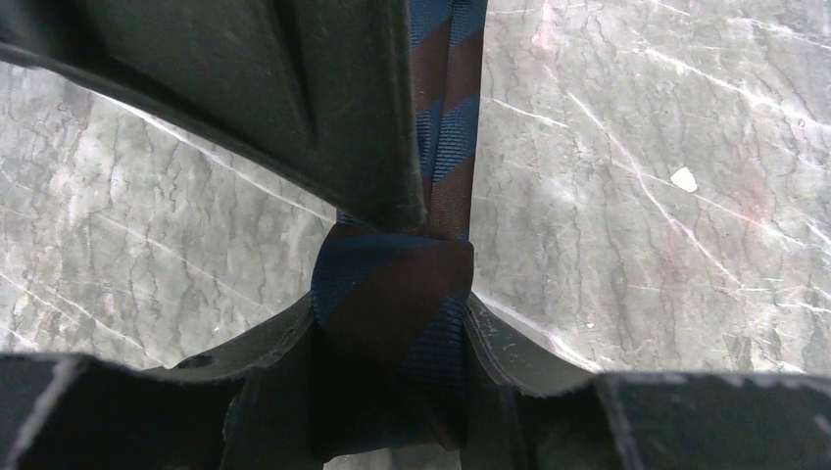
How far away from the fingertips is the fabric seen at (x=390, y=278)?
Answer:
31 millimetres
